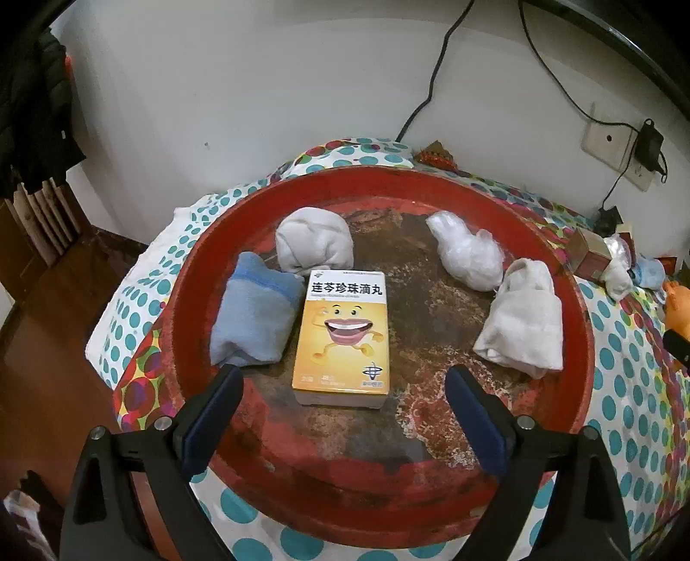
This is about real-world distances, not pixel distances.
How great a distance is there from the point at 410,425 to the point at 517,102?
425 mm

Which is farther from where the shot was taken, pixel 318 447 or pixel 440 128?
pixel 440 128

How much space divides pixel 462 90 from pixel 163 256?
62.3 cm

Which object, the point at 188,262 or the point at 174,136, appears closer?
the point at 188,262

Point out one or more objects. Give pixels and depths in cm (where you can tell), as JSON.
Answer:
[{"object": "round red tray", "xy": [574, 302]}, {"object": "white plastic bag", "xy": [468, 253], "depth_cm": 19.2}, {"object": "white cloth", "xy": [524, 319], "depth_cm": 14.4}, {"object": "blue sock", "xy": [255, 319], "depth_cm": 14.9}, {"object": "yellow medicine box", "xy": [343, 337], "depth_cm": 15.0}]

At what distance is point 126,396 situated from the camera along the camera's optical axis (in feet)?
0.477

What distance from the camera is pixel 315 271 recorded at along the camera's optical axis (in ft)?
0.598

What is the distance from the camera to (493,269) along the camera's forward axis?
0.603 feet

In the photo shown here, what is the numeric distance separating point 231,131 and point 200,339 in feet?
1.625

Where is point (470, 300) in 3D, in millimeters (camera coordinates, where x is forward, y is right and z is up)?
(205, 106, -6)

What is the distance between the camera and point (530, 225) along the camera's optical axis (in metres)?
0.214

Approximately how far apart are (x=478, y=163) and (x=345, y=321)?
36.5cm

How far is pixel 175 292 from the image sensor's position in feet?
0.531

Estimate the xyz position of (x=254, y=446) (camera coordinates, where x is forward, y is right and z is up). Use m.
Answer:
(0.135, -0.054, -0.093)

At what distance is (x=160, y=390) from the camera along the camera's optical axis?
15.2 cm

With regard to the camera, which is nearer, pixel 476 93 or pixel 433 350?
pixel 433 350

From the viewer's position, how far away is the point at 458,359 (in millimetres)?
172

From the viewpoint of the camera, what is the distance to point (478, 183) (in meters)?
0.339
